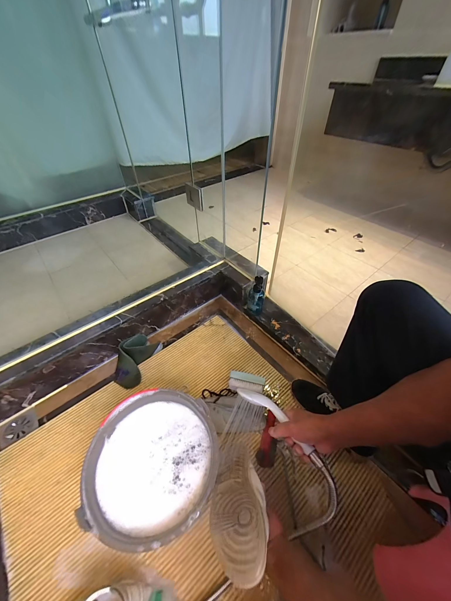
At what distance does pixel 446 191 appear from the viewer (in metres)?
1.46

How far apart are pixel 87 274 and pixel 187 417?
1.01m

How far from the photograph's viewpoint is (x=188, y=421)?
1.886ft

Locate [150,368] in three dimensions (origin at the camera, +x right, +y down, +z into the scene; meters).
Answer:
(-0.271, 0.249, 0.829)

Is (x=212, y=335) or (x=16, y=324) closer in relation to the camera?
(x=212, y=335)

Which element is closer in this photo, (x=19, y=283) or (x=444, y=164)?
(x=19, y=283)

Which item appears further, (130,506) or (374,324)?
(374,324)

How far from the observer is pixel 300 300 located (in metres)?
1.07

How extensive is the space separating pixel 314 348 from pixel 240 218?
3.267 ft

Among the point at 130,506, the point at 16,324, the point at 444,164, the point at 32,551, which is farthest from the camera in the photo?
the point at 444,164

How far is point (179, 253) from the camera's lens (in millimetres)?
1345

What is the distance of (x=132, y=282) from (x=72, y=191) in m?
0.92

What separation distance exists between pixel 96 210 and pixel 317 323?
5.075 ft

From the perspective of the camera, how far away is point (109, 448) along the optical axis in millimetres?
533

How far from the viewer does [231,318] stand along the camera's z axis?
998 mm

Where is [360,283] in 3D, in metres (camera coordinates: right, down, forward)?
(0.679, -0.086, 1.148)

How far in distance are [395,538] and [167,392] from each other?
62.9cm

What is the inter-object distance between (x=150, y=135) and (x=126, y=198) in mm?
424

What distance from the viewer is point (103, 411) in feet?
2.42

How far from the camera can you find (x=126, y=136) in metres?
1.42

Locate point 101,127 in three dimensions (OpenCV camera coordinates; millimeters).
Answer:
(-773, -1084, 1422)

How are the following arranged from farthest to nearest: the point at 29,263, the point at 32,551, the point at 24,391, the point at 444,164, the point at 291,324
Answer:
1. the point at 444,164
2. the point at 29,263
3. the point at 291,324
4. the point at 24,391
5. the point at 32,551

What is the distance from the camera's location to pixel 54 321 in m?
1.10
